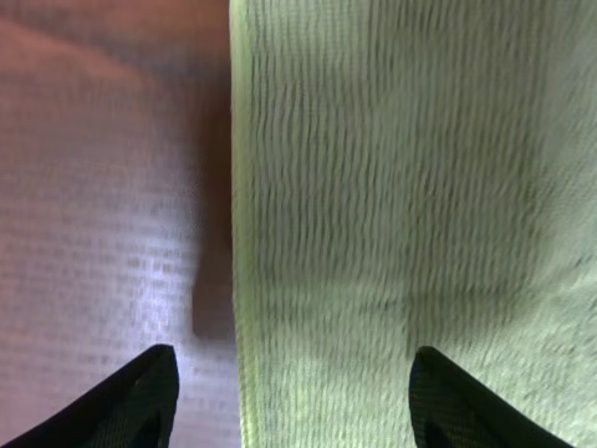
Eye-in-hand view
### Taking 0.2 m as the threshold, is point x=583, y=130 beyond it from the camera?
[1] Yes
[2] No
[2]

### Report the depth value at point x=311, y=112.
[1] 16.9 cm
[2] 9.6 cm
[2]

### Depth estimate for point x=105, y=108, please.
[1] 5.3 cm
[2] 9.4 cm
[2]

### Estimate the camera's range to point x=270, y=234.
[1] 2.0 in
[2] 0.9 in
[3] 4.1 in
[3]

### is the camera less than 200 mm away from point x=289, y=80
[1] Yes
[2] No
[1]

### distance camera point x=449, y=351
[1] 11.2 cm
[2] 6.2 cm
[1]

